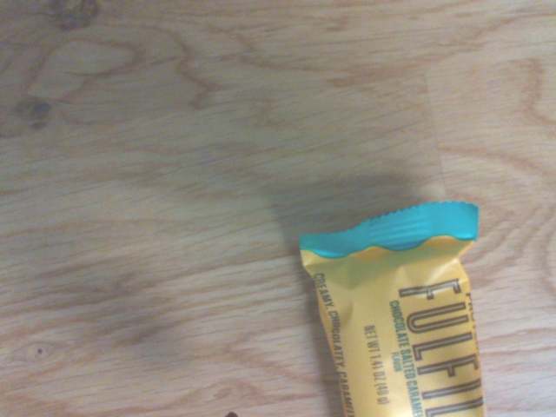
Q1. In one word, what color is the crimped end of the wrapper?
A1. Teal

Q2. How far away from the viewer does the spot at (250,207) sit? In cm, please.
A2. 18.5 centimeters

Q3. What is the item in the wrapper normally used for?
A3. It is normally eaten as a snack.

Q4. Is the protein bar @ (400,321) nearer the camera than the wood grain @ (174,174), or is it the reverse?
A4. the protein bar

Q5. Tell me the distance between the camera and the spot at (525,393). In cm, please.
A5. 18.5 centimeters

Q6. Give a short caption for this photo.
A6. Wrapped snack bar on a wooden surface

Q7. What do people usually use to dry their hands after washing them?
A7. A towel

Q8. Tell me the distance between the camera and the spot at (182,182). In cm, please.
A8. 18.5 centimeters

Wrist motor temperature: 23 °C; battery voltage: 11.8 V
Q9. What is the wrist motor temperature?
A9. 23 °C

